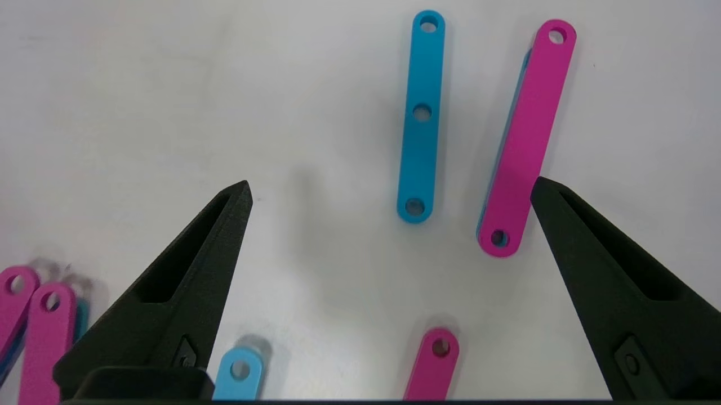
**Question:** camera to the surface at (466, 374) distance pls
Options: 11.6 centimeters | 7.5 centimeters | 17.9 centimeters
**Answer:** 17.9 centimeters

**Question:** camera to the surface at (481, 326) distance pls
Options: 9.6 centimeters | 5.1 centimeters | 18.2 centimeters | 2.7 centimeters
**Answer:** 18.2 centimeters

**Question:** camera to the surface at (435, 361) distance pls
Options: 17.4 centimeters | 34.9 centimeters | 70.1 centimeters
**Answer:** 17.4 centimeters

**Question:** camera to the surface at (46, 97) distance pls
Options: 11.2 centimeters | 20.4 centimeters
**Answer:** 20.4 centimeters

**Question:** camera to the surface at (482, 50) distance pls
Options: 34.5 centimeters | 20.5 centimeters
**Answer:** 20.5 centimeters

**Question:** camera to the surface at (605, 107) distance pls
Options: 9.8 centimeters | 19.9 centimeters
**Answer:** 19.9 centimeters

